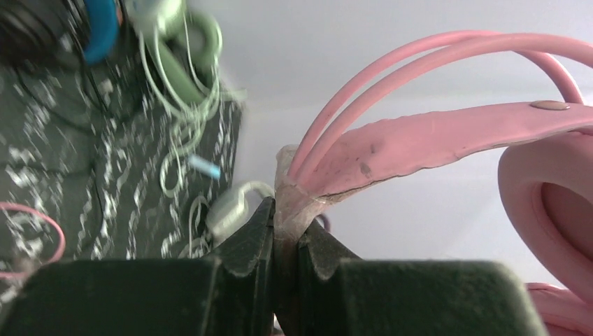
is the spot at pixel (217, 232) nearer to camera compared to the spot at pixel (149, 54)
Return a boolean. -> False
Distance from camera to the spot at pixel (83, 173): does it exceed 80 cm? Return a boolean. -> False
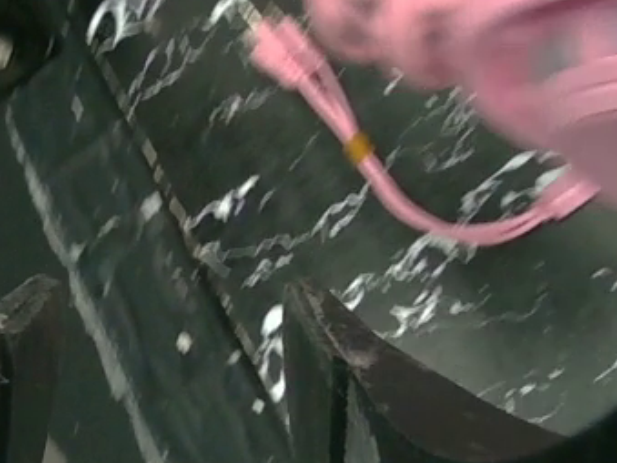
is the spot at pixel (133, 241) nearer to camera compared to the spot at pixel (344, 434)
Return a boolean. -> False
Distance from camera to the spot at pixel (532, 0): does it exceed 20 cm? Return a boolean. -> False
